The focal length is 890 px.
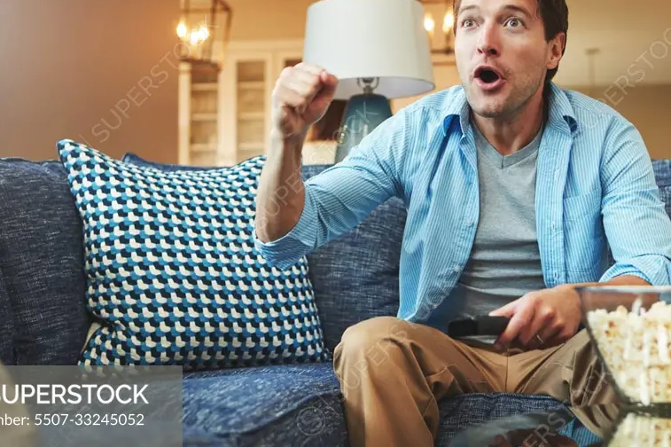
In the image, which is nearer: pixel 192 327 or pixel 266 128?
pixel 192 327

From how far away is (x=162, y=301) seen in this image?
1588mm

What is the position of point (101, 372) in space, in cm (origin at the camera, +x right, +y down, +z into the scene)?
(-39, 25, 153)

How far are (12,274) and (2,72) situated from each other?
1229mm

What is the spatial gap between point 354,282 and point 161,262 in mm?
488

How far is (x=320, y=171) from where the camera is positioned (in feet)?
7.00

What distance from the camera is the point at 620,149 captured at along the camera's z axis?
5.48 ft

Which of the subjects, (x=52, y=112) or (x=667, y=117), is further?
(x=667, y=117)

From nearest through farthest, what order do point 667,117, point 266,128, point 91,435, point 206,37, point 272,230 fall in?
point 91,435
point 272,230
point 206,37
point 266,128
point 667,117

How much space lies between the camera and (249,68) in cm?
713

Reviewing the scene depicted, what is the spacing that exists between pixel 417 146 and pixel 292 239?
0.39 metres

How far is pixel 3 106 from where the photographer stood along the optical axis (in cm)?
253

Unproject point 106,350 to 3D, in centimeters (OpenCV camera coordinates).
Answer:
(-39, 22, 157)

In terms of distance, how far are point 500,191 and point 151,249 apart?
658 millimetres

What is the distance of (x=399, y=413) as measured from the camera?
1264mm

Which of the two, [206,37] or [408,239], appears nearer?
[408,239]

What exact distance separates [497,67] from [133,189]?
2.35 ft

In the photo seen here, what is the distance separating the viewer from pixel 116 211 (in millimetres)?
1624

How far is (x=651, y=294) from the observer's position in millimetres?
940

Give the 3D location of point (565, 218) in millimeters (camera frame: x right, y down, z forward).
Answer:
(426, -9, 1638)

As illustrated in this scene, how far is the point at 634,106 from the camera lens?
10721mm

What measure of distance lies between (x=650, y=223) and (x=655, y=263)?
9 centimetres

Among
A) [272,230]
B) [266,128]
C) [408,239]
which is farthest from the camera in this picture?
[266,128]
